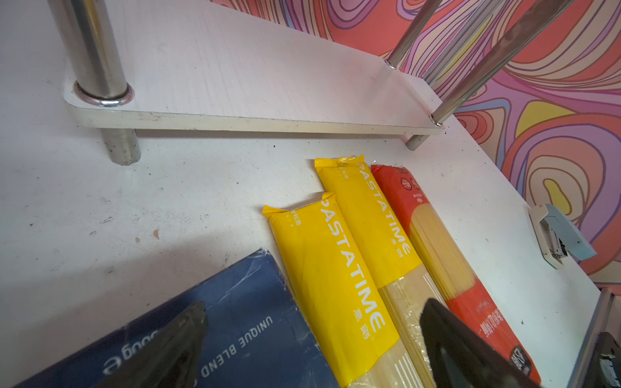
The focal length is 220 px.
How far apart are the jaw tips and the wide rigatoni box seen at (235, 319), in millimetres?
My estimate: 43 mm.
